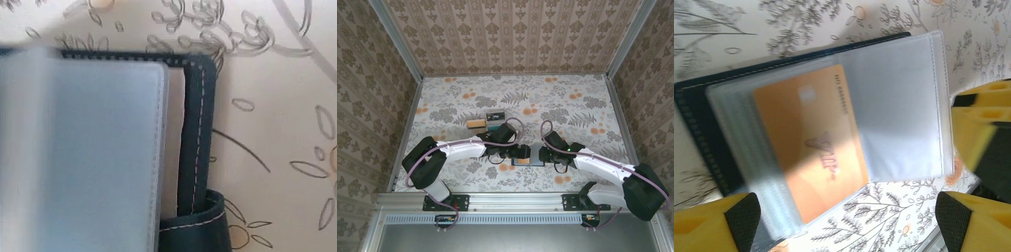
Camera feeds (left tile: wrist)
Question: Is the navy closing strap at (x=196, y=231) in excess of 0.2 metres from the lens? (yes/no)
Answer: no

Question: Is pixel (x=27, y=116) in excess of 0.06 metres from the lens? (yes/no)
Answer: yes

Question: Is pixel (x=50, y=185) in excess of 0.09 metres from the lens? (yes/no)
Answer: yes

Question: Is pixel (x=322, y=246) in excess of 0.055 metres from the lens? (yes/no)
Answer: yes

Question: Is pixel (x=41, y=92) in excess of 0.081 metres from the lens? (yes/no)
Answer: yes

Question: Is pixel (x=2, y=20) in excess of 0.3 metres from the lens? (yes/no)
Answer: no

